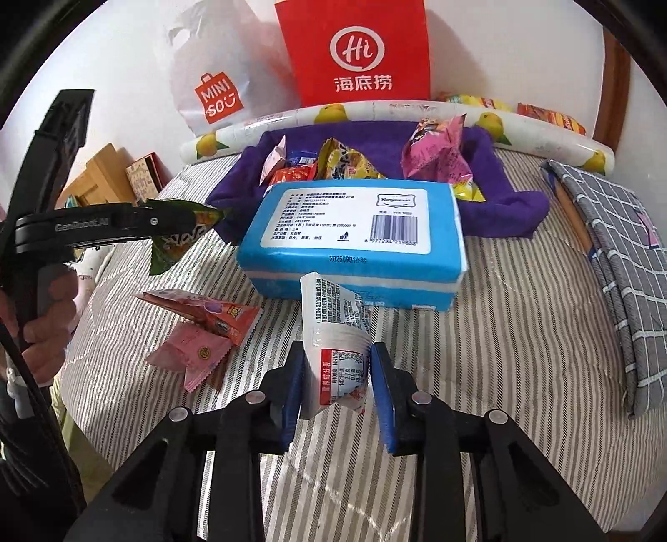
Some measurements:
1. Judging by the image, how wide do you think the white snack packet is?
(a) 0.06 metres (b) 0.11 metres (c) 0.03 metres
c
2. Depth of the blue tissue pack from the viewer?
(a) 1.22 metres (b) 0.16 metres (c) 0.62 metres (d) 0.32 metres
b
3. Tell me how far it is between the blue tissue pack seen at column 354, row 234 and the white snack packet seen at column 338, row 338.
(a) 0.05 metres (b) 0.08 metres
b
